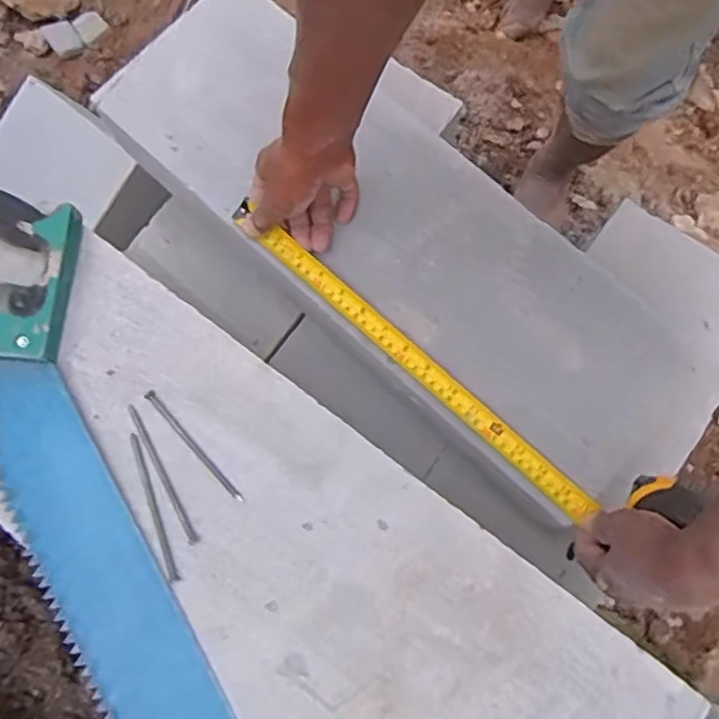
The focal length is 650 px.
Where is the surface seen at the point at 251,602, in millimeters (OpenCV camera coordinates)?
(-73, 165, 439)

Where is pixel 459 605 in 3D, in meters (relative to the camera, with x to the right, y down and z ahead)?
(0.067, 0.165, 0.436)

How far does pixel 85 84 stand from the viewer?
3.649 ft

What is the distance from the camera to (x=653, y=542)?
43.1 centimetres

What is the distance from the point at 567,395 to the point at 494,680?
251 mm

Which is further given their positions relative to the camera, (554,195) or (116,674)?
(554,195)

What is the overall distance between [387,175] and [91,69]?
2.524 ft

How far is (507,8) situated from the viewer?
1.121 meters

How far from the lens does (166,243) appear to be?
0.711 meters

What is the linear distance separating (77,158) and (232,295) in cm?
48.3

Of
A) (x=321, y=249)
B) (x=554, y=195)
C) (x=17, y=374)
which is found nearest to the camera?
(x=17, y=374)

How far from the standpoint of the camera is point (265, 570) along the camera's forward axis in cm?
44.4

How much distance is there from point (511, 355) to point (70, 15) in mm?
1079

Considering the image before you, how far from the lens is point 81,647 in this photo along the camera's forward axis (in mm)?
436

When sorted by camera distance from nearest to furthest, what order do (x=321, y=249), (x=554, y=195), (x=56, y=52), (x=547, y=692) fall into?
(x=547, y=692) < (x=321, y=249) < (x=554, y=195) < (x=56, y=52)

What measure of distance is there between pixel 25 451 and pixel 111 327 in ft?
0.350

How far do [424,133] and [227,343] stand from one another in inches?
11.45

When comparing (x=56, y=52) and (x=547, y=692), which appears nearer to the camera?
(x=547, y=692)

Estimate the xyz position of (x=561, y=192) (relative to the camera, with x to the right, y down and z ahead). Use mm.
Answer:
(312, -257, 1002)

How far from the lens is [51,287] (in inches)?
18.43

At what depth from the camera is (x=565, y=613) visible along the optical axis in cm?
43.6

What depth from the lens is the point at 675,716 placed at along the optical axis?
417 millimetres

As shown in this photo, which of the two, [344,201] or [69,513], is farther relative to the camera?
[344,201]
